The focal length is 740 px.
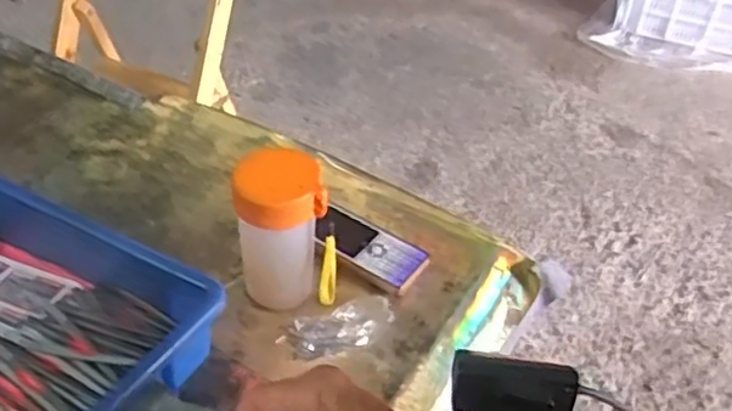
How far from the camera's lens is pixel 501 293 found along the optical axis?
2.208ft

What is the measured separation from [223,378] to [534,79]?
155.0cm

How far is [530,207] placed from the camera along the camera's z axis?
154.8cm

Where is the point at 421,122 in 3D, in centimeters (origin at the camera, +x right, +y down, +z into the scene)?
(13.5, -20.3, 179.5)

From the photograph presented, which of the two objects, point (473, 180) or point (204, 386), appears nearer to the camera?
point (204, 386)

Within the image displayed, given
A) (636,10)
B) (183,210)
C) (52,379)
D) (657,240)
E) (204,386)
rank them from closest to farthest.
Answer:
(52,379), (204,386), (183,210), (657,240), (636,10)

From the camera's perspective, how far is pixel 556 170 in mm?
1671

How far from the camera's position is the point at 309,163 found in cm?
58.8

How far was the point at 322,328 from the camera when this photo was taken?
1.996 ft

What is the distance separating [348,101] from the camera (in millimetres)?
1873

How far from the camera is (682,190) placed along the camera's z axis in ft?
5.34

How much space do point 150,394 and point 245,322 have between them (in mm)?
135

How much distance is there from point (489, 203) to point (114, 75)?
0.80 metres

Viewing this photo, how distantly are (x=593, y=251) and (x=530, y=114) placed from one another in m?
0.49

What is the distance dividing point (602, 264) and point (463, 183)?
352mm

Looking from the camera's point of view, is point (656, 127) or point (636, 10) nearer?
point (656, 127)

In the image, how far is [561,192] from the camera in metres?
1.60

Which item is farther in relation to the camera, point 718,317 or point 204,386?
point 718,317

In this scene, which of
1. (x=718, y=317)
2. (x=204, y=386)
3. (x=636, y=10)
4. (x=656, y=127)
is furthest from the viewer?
(x=636, y=10)

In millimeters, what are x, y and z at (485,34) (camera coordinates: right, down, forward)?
(350, -500, 2155)

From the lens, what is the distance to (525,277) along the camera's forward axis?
27.35 inches

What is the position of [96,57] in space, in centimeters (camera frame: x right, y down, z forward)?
(-51.6, -28.3, 141.0)

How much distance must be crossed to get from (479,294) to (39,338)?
0.36 m
